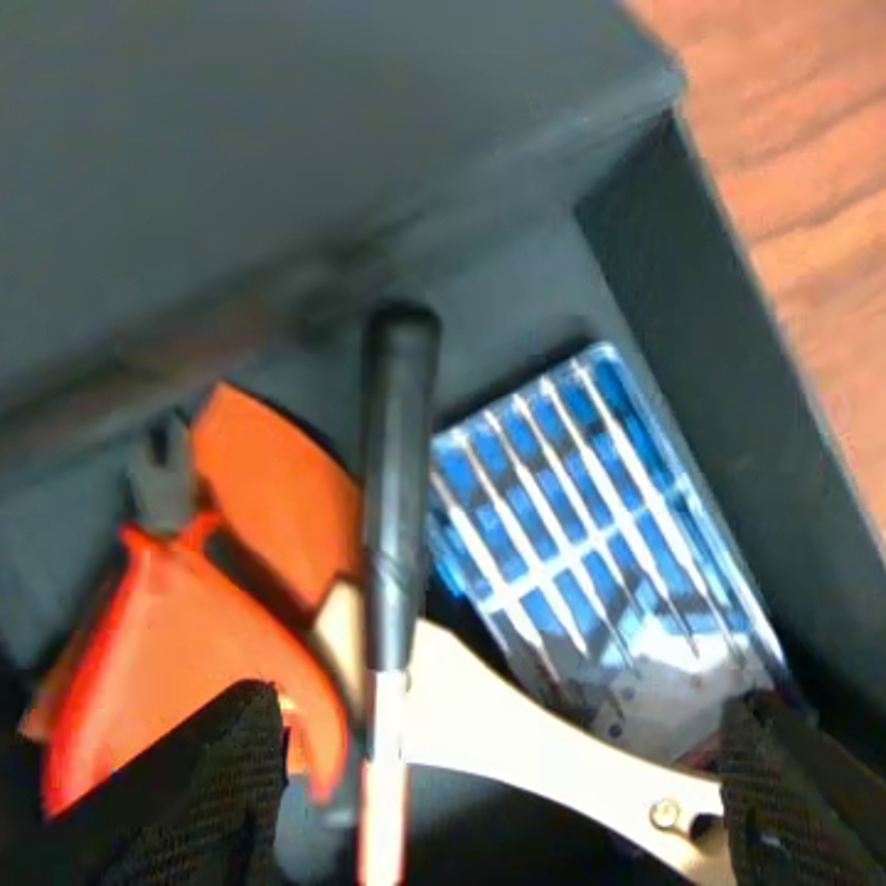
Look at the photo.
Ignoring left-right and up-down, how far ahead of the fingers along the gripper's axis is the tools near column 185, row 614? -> ~7.9 cm
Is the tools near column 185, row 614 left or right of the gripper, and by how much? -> 7.5 cm to the left
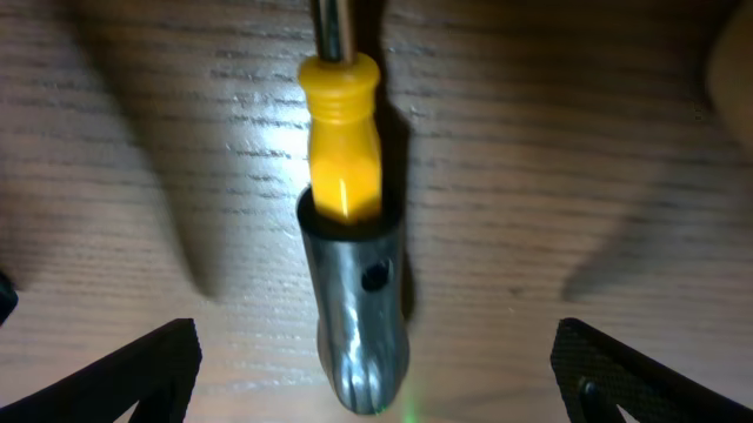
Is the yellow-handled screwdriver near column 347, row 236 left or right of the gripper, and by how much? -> 0.4 cm to the left
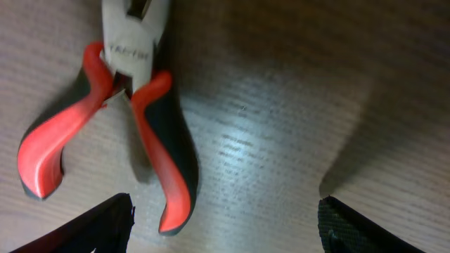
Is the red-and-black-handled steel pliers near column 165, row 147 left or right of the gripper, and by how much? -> 2.0 cm to the left
